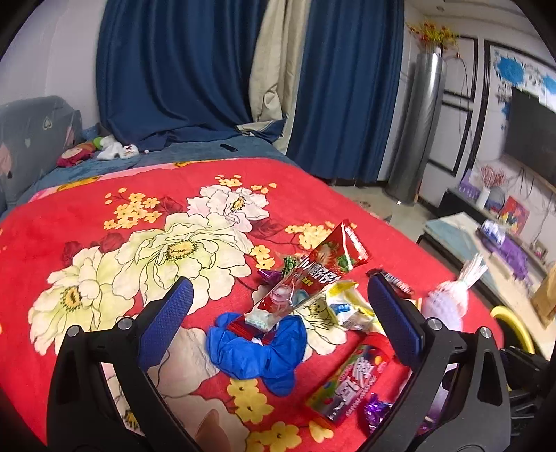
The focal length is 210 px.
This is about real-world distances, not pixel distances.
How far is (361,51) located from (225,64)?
4.083 ft

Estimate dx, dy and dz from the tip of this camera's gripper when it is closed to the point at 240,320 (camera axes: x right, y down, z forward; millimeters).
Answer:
(-28, 41, 19)

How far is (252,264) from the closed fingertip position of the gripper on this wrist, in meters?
0.12

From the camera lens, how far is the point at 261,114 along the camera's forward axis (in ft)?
4.60

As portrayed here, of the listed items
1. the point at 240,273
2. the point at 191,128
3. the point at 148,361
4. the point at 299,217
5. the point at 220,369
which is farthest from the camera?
the point at 191,128

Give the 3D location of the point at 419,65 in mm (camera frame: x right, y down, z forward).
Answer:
(1524, -1674, 1454)

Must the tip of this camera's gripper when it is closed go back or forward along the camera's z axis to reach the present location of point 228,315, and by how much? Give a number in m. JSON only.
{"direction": "forward", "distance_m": 0.033}

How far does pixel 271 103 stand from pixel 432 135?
1.74 meters

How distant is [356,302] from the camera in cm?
18.8

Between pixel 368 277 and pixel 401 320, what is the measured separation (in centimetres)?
20.2

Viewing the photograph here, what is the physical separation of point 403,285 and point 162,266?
290 mm

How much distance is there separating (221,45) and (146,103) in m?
0.66

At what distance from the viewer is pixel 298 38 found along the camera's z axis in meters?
1.18

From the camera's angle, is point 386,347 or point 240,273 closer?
point 386,347

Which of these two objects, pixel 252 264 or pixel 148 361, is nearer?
pixel 148 361

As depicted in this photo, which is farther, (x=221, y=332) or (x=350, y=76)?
(x=350, y=76)

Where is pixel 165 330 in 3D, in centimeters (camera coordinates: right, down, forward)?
(-4.8, 4.7, 7.4)

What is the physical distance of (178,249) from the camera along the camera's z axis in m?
0.23

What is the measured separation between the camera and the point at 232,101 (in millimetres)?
1356

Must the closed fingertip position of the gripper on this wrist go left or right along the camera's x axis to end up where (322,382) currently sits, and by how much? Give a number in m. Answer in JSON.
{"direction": "right", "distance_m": 0.037}

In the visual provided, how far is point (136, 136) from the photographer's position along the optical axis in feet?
3.28

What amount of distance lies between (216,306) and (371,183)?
247.0 centimetres

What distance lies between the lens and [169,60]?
1003 millimetres

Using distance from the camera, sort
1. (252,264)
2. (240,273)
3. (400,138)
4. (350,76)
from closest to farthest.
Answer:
(240,273)
(252,264)
(350,76)
(400,138)

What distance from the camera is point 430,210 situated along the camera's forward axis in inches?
82.12

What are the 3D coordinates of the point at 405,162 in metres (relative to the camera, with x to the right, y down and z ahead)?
(1.381, -0.636, 1.963)

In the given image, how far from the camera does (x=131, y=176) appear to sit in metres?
0.38
